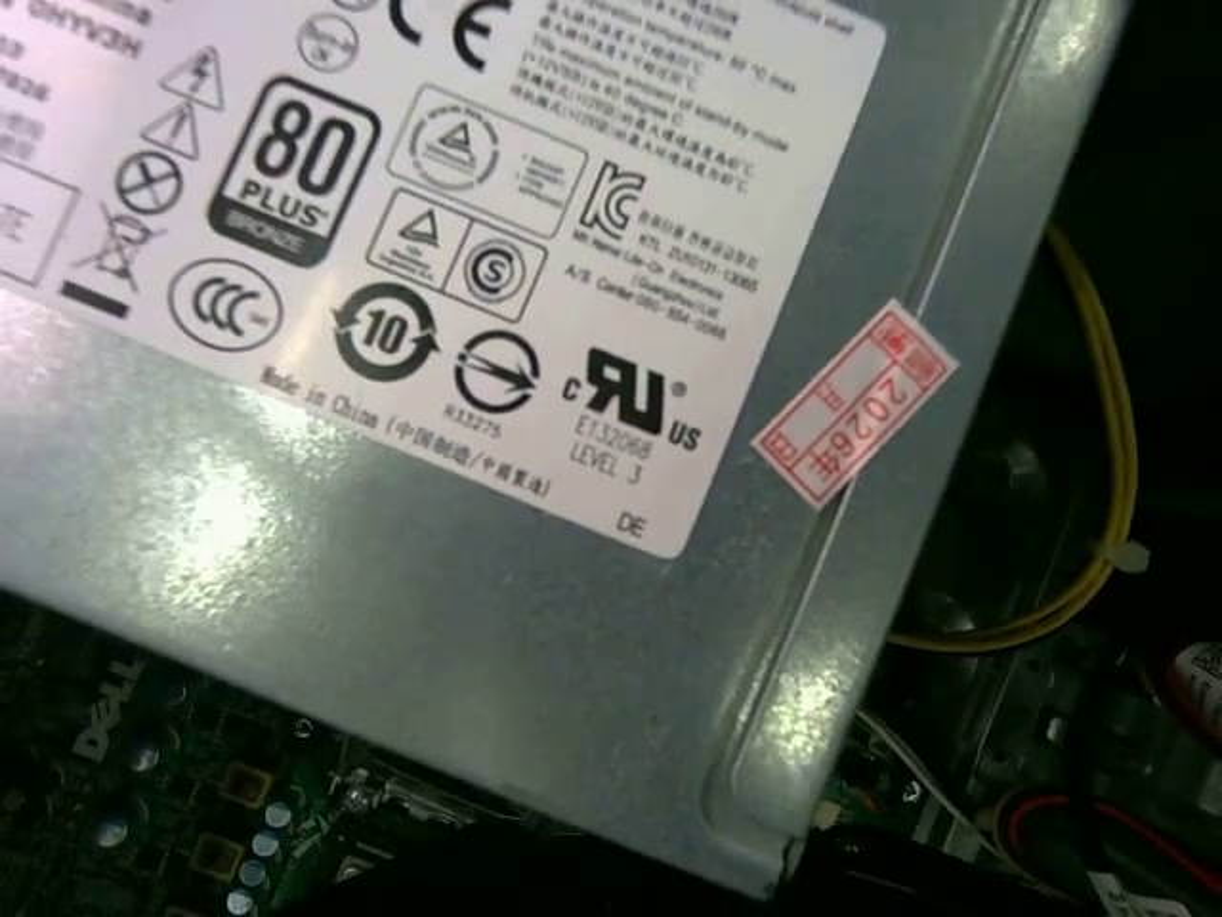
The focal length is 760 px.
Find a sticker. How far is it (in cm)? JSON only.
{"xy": [852, 405], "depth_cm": 5.4}
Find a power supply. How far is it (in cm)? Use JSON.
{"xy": [382, 612], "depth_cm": 5.2}
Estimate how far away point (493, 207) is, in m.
0.05
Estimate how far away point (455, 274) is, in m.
0.05
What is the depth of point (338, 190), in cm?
5.3
